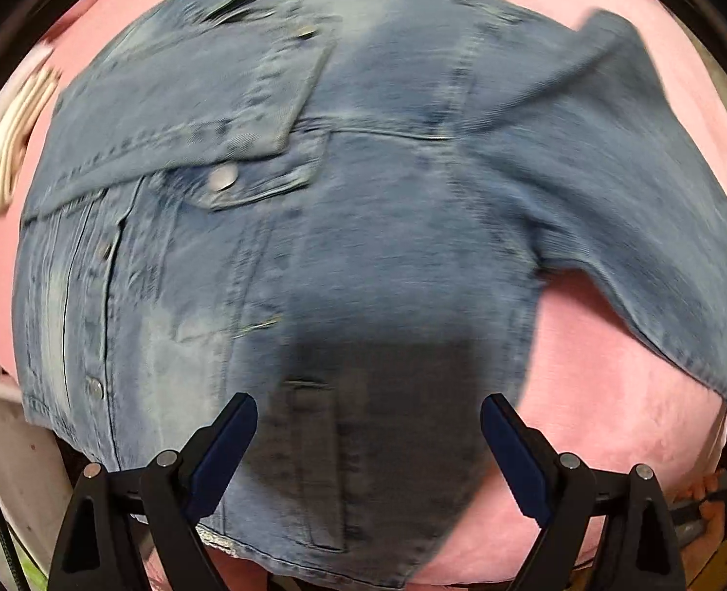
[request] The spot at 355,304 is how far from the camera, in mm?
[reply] Roughly 151 mm.
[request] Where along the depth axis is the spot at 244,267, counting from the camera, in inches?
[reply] It's about 6.5 in away.
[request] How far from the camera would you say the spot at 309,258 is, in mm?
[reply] Looks like 157 mm.
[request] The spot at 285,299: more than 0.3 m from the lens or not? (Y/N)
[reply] N
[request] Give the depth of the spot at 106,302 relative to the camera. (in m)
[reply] Estimated at 0.191 m.
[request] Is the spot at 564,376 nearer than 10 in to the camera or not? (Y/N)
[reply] Y
